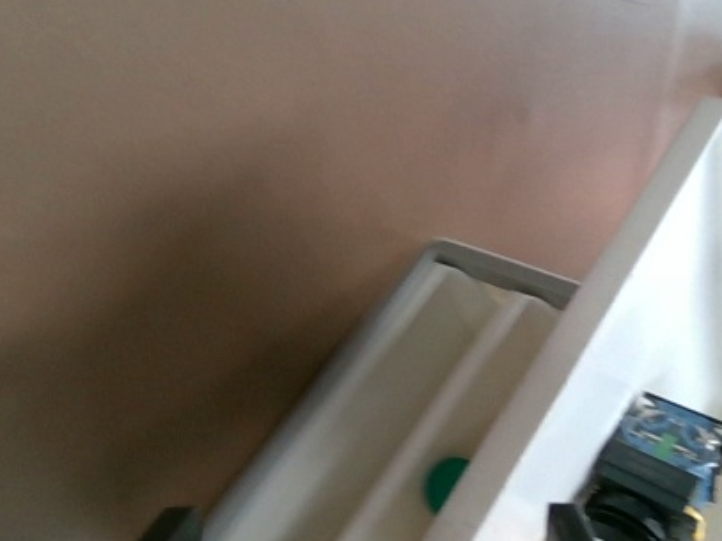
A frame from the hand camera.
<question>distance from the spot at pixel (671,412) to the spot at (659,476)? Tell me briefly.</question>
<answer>Estimated: 1.2 inches.</answer>
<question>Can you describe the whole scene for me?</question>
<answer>A brownish surface fills much of the view, with a soft dark shadow on the left. A pale container with a lengthwise divider sits at a slant and has a round green object in it, next to the white wall of another container. In the lower right corner there is a blue circuit board with dark parts beside it.</answer>
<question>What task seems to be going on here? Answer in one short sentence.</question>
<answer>It isn't clear, but the gripper may be about to pick up or place the round green object.</answer>
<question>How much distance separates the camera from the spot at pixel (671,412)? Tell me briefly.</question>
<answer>Approximately 10.0 inches.</answer>
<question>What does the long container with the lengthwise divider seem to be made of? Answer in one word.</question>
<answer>Plastic</answer>
